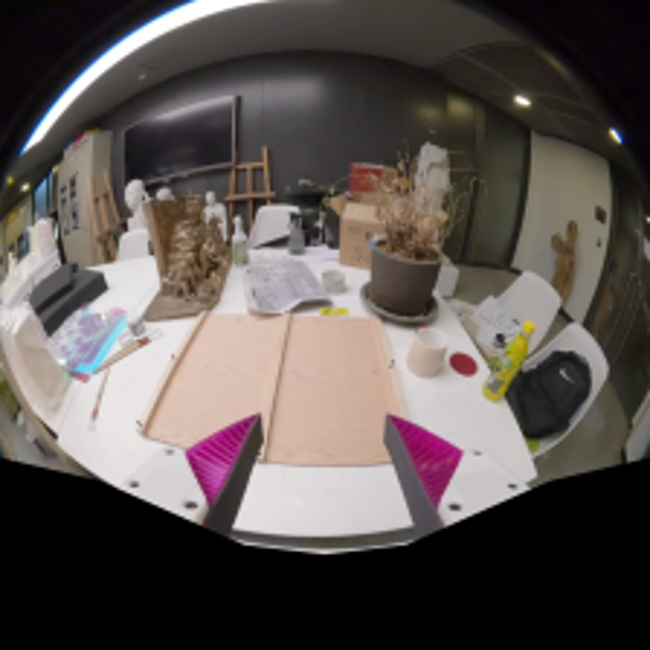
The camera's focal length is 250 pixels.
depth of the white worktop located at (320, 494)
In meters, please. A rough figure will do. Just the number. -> 0.36
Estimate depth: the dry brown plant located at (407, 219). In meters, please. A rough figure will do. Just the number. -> 0.72
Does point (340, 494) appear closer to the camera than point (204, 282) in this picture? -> yes
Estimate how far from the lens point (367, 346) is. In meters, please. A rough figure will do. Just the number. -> 0.68
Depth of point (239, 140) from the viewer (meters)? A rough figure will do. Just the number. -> 2.01
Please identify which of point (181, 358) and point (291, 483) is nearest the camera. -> point (291, 483)
